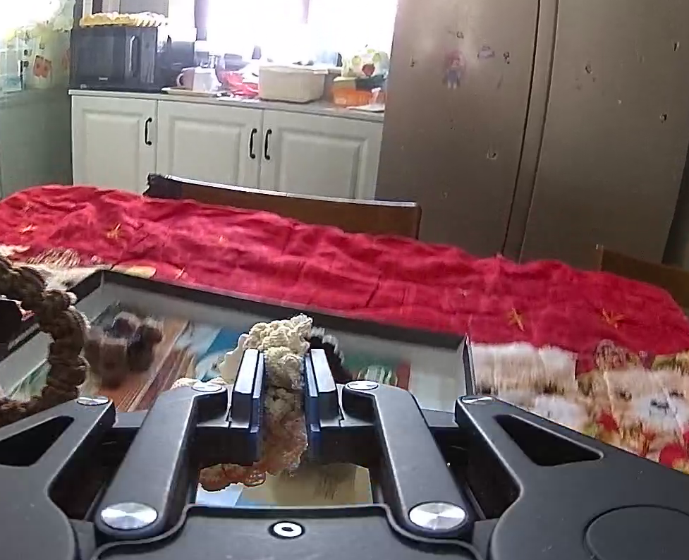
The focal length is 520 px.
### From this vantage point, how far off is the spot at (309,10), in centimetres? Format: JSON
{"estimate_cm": 208.2}

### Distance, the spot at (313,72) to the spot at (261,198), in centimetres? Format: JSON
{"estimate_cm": 121.4}

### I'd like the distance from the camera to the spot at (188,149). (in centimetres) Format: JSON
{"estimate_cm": 192.3}

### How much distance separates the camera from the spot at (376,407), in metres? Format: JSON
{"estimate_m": 0.091}

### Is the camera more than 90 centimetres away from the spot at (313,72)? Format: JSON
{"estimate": true}

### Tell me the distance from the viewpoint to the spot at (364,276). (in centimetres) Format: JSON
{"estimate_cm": 57.0}

